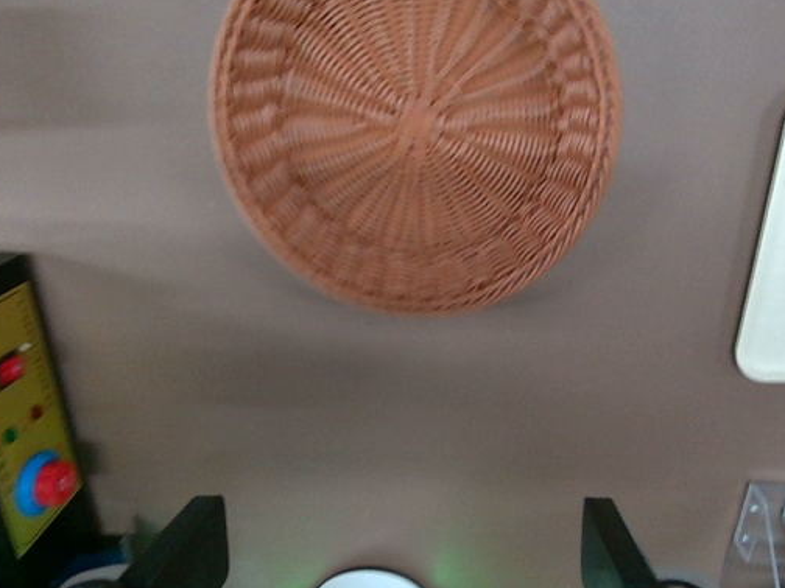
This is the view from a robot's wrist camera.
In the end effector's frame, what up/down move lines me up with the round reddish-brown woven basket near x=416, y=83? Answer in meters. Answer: up 0.175
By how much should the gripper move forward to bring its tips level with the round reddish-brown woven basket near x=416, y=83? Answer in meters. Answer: 0.329
